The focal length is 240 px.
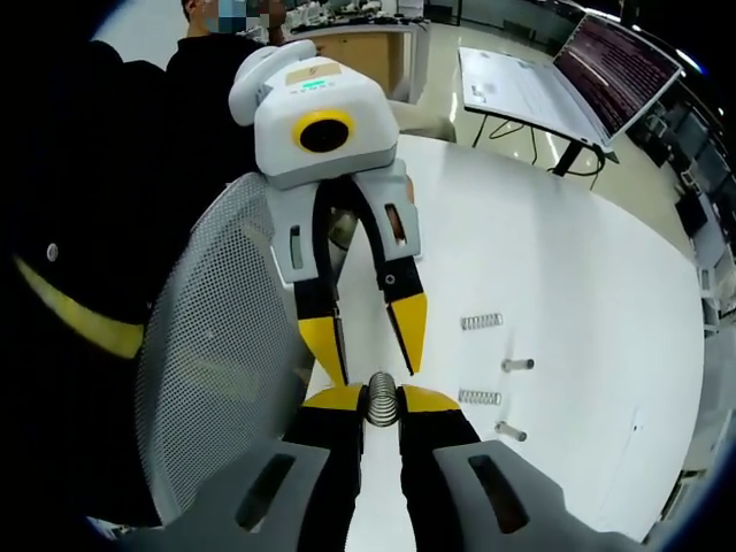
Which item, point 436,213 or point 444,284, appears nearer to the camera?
point 444,284

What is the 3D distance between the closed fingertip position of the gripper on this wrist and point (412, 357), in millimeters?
26

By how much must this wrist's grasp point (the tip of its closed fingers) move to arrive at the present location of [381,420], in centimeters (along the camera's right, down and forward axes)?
(-0.2, 0.5, -2.3)

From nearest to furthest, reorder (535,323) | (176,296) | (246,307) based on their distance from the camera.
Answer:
(176,296) < (246,307) < (535,323)

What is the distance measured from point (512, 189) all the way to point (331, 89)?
386 millimetres

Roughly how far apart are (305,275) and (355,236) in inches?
8.23

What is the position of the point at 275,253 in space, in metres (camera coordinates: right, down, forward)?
(-0.061, -0.016, 0.136)

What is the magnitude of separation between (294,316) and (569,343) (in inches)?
14.90

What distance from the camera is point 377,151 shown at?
0.12 meters

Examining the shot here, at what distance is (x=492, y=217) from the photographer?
0.34 metres

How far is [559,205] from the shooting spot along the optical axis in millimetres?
343

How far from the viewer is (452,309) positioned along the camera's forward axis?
291 mm

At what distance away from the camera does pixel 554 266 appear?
0.992ft

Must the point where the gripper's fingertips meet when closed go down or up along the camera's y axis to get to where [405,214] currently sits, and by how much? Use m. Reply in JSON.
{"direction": "up", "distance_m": 0.101}

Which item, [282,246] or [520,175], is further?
[520,175]

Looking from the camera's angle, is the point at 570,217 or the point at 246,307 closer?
the point at 246,307

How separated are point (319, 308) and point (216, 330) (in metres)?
0.14

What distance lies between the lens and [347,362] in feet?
0.91

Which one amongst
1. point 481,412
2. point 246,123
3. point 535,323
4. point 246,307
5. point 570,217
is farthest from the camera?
point 570,217

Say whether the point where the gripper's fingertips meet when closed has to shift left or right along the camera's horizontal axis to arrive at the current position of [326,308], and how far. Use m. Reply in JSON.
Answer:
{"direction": "left", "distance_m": 0.033}

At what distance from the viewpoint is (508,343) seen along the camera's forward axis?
0.888 feet

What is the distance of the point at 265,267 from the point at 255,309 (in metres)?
0.05

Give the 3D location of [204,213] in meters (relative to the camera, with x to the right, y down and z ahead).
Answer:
(-0.154, -0.060, 0.171)

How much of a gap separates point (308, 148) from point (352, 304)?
22.1 cm

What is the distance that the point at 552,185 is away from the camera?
0.36 metres

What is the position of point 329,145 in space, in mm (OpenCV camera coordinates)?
(-23, -65, 102)

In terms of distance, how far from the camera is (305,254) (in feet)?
0.45
